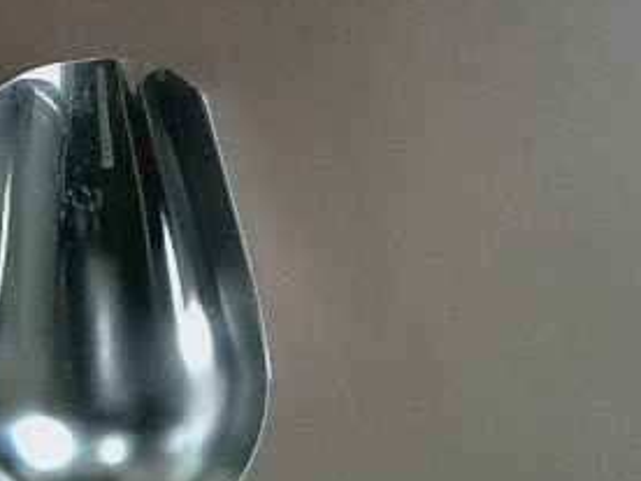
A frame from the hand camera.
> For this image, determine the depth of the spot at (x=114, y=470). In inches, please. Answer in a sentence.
Seen from the camera, the spot at (x=114, y=470) lies at a depth of 13.2 in.
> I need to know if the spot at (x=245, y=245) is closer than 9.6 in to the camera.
no
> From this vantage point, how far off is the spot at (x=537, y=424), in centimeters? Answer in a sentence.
From the lens, the spot at (x=537, y=424) is about 36.8 cm away.
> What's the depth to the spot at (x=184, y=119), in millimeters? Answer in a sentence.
The spot at (x=184, y=119) is at a depth of 332 mm.
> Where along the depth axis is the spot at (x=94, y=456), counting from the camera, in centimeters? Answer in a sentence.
From where the picture was taken, the spot at (x=94, y=456) is about 33.5 cm away.
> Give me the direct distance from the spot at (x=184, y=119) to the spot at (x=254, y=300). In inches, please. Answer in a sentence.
The distance separating the spot at (x=184, y=119) and the spot at (x=254, y=300) is roughly 2.4 in.
